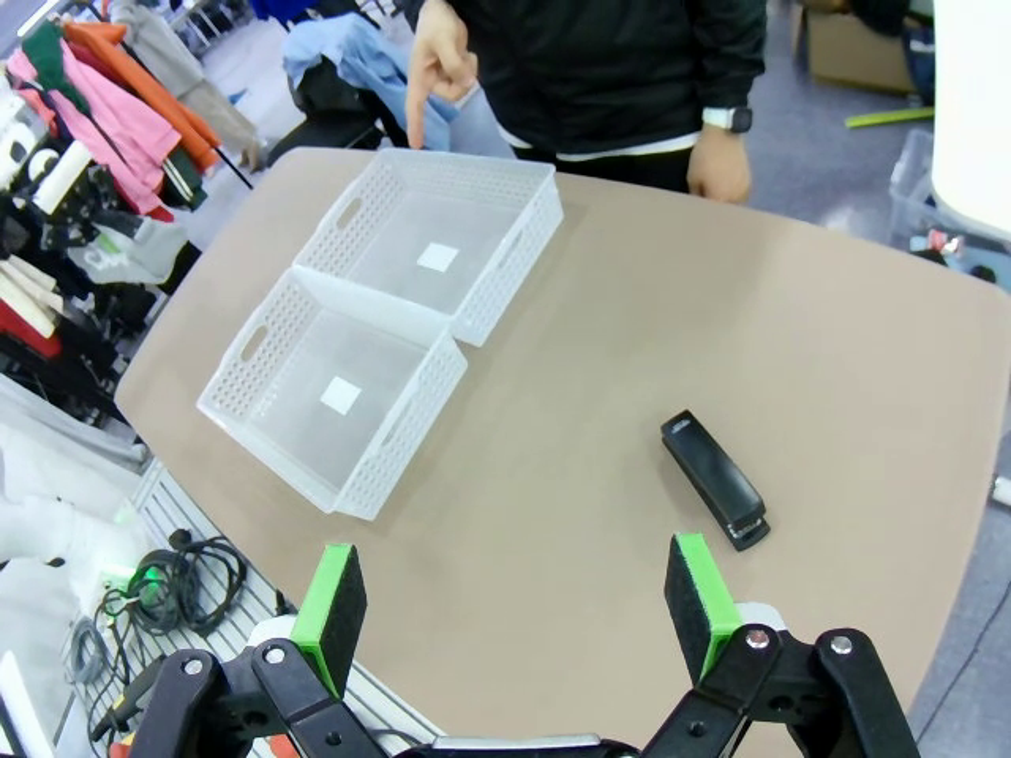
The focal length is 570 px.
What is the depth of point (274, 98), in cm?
339.6
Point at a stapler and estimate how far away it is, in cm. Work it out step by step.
Position in the image: (714, 479)
Opposite edges: (697, 492), (735, 466)
Apparent size = √((735 − 697)² + (492 − 466)²) = 46 px
True size ≈ 3.4 cm
Distance from the camera = focal length × true size / apparent size = 570 × 3.4 / 46 = 42.1 cm
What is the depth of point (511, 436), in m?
0.547
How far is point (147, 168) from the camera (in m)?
1.588
